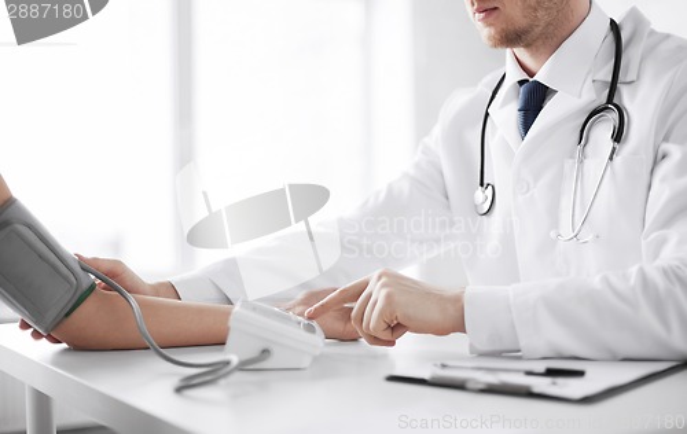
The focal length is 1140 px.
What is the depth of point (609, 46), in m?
1.654
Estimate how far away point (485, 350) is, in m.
1.266
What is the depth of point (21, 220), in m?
1.206
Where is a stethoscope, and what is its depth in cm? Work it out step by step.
Location: (584, 135)
Opposite edges: (485, 214), (620, 33)
Span in the image = sqrt((620 - 485)^2 + (214 - 33)^2) = 226 px
Real span ≈ 31.0 cm
Distance = focal length * real span / span in the image = 1140 * 31.0 / 226 = 156.4 cm
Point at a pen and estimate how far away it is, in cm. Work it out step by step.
Location: (517, 370)
Opposite edges: (436, 364), (583, 374)
Span in the image = sqrt((583 - 436)^2 + (374 - 364)^2) = 147 px
Real span ≈ 13.7 cm
Distance = focal length * real span / span in the image = 1140 * 13.7 / 147 = 106.2 cm
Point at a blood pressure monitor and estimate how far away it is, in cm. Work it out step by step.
Location: (272, 337)
Opposite edges: (230, 326), (320, 349)
Span in the image = sqrt((320 - 230)^2 + (349 - 326)^2) = 93 px
Real span ≈ 9.4 cm
Distance = focal length * real span / span in the image = 1140 * 9.4 / 93 = 115.2 cm
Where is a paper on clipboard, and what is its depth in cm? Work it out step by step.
Location: (533, 383)
Opposite edges: (388, 378), (676, 364)
Span in the image = sqrt((676 - 388)^2 + (378 - 364)^2) = 288 px
Real span ≈ 26.2 cm
Distance = focal length * real span / span in the image = 1140 * 26.2 / 288 = 103.7 cm
